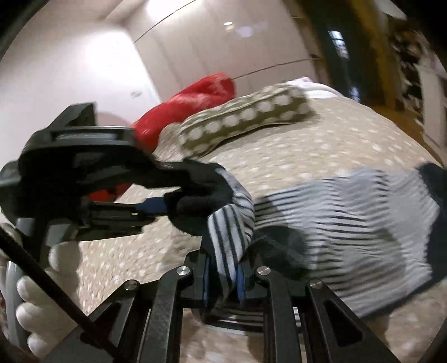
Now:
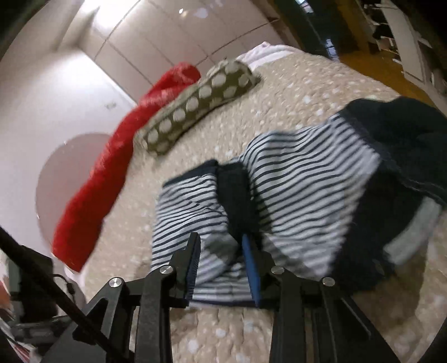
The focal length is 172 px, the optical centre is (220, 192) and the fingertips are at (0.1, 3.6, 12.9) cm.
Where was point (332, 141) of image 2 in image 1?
[415, 190]
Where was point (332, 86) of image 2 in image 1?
[394, 142]
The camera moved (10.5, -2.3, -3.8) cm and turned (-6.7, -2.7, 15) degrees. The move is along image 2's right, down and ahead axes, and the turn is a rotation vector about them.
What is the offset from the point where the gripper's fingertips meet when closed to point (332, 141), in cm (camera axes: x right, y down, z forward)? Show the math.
Same point in image 1: (415, 190)
Lens distortion: too large to triangulate
Depth by eye ≈ 11.1 cm
Right of the camera ≈ 9.0 cm
Down from the camera ≈ -4.1 cm
From the fingertips = (right, down, depth) − fingertips = (9.0, -4.1, 11.1) − (0.1, 3.6, 12.9) = (8.9, -7.7, -1.8) cm
Would closing now pinch that exact spot? no
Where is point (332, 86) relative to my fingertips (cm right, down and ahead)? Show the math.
Same point in image 1: (394, 142)
Lens distortion: too large to triangulate
Depth by eye ≈ 17.2 cm
Right of the camera ≈ 16.2 cm
Down from the camera ≈ -15.3 cm
From the fingertips = (right, down, depth) − fingertips = (16.2, -15.3, 17.2) − (0.1, 3.6, 12.9) = (16.1, -18.9, 4.3) cm
Would closing now pinch that exact spot? no
